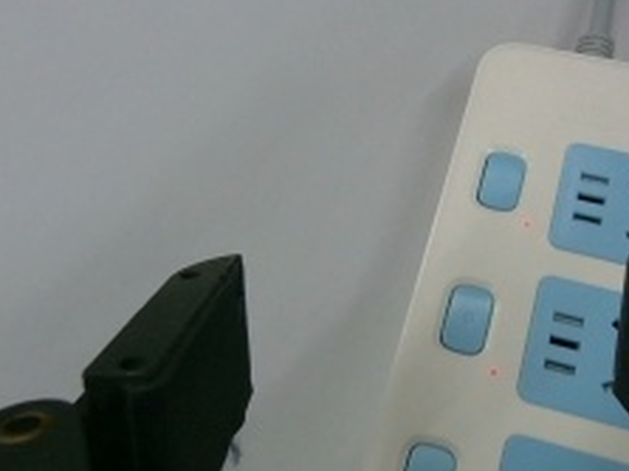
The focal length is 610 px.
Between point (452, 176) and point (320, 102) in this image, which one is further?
point (320, 102)

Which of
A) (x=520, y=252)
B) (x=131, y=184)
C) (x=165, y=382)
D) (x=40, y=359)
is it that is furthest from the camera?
(x=131, y=184)

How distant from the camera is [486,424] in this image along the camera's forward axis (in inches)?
5.66

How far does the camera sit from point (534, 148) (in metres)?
0.17

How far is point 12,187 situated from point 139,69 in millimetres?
64

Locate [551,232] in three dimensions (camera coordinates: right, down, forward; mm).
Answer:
(65, -1, 160)

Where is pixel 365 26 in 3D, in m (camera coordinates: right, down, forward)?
(0.020, -0.081, 0.240)

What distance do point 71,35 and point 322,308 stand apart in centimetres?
15.8

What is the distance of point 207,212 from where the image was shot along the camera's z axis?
216 millimetres

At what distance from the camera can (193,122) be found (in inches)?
9.19

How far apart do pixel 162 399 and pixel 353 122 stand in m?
0.17

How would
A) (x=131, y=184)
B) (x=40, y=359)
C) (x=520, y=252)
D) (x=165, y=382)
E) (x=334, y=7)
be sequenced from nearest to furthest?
(x=165, y=382)
(x=520, y=252)
(x=40, y=359)
(x=131, y=184)
(x=334, y=7)

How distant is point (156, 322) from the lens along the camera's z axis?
8.1 cm

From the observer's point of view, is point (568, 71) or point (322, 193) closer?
point (568, 71)

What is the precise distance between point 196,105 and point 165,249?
0.06 m

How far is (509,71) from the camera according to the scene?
7.24 inches

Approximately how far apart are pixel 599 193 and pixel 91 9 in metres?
0.21

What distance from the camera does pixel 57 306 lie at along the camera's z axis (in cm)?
21.1

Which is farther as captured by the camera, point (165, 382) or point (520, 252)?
point (520, 252)

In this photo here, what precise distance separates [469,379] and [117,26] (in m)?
0.20

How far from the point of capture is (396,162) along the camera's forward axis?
21.2cm

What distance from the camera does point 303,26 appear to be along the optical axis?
0.24 metres

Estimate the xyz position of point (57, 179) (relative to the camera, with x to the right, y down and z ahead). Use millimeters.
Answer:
(-91, -20, 233)
